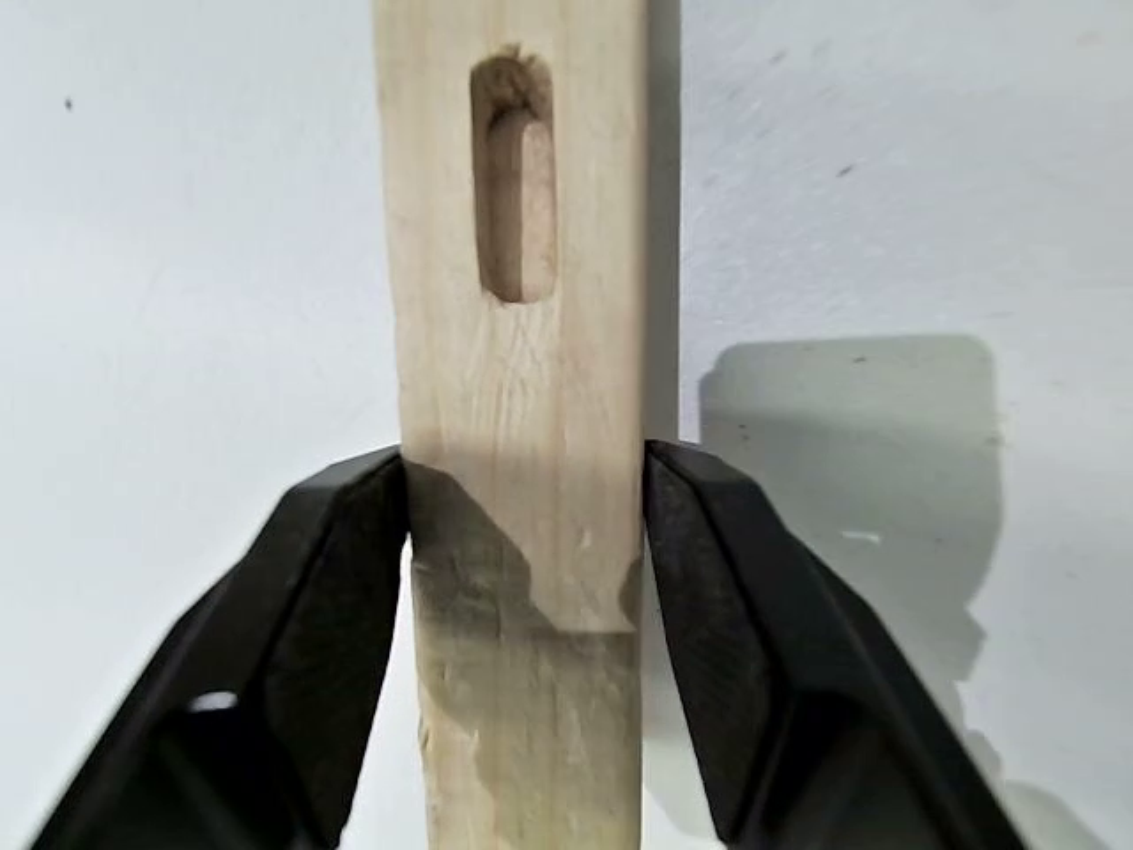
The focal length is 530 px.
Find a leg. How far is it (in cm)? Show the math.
Position in the image: (521, 337)
Edges: (400, 425), (641, 425)
Apparent size = 641 - 400 = 241 px
Actual size ~ 3.9 cm
Depth = focal length * actual size / apparent size = 530 * 3.9 / 241 = 8.6 cm
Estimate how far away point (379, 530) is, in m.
0.080
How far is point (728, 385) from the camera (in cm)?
9.9
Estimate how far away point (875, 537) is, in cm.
9.9
